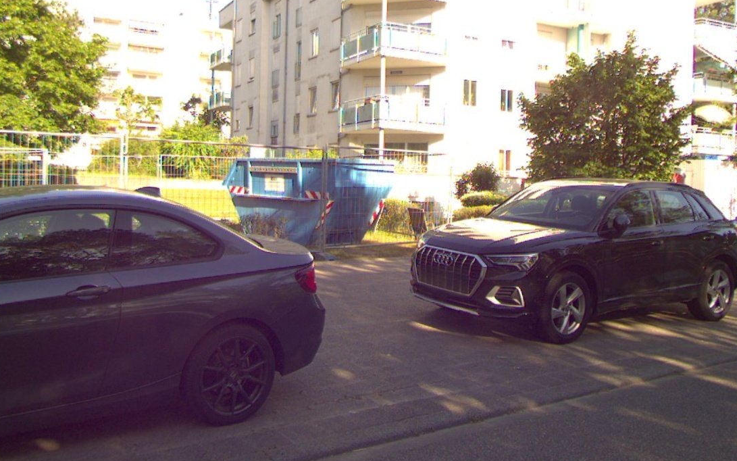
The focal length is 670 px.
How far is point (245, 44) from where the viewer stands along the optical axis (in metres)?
39.8

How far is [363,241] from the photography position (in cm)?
1390

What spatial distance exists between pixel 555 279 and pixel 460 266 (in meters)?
0.92

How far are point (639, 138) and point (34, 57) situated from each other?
19.4m

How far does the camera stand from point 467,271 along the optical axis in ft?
22.3

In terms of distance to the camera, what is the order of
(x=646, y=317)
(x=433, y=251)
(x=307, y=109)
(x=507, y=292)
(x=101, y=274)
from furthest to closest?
(x=307, y=109), (x=646, y=317), (x=433, y=251), (x=507, y=292), (x=101, y=274)

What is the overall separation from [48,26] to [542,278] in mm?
22081

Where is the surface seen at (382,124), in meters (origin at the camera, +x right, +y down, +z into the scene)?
(0.51, -4.12, 26.69)

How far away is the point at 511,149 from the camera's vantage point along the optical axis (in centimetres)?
3112

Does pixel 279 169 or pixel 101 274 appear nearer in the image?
pixel 101 274

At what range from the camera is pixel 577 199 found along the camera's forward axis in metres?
8.24

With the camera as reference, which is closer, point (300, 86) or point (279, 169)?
point (279, 169)

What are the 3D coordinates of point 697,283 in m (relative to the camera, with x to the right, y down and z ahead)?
(3.87, 0.59, 8.28)

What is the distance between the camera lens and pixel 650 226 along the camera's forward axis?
765cm

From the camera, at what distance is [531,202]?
7630 mm

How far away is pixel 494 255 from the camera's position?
21.8 ft

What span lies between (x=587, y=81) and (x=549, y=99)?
106 cm

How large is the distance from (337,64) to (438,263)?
78.5 feet

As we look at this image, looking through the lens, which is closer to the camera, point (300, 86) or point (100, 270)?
point (100, 270)

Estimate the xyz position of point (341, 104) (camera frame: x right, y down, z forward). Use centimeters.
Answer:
(-118, -525, 2848)

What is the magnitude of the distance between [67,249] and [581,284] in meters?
4.90

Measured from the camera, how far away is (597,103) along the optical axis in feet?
57.2

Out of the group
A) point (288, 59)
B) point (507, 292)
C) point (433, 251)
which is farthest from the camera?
point (288, 59)
